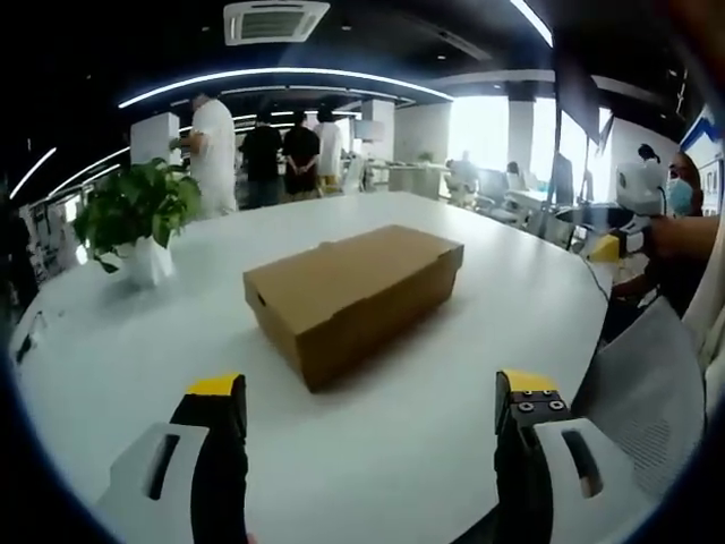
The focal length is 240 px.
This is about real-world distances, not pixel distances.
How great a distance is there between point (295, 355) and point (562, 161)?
124.1 cm

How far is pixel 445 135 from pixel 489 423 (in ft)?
19.950

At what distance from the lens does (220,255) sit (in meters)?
0.548

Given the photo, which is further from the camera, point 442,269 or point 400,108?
point 400,108

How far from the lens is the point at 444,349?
0.983 ft

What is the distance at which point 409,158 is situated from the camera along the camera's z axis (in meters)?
5.846

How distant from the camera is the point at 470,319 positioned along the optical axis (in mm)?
355

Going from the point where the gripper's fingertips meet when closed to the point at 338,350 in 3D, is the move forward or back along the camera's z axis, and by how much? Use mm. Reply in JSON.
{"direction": "forward", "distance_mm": 114}

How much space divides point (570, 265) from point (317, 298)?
28.12 inches

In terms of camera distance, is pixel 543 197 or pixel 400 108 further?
pixel 400 108

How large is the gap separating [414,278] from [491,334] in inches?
6.24

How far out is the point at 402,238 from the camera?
15.43 inches

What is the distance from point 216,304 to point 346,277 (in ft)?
0.894

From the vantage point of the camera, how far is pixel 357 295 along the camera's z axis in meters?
0.242

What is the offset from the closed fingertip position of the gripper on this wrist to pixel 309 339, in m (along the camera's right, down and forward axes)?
(-0.052, 0.011, 0.076)

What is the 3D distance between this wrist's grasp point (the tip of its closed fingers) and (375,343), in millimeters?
169

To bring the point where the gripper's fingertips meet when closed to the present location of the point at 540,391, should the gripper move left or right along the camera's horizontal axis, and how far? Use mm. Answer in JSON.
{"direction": "right", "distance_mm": 76}

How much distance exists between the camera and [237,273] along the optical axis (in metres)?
0.468

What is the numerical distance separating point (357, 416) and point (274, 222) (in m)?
0.745

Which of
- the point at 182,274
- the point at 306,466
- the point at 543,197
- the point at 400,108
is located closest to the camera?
the point at 306,466

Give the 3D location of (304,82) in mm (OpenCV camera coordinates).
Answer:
(-1433, -4015, 3802)

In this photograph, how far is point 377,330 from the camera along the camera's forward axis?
0.910 ft

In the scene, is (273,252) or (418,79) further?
(418,79)

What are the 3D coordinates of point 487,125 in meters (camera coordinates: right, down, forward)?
(2.547, -3.169, 4.085)

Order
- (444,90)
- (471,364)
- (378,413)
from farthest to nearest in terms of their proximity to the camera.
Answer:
(444,90)
(471,364)
(378,413)

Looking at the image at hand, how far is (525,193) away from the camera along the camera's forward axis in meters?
2.077

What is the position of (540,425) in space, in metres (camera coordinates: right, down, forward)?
(0.062, 0.057, 0.057)
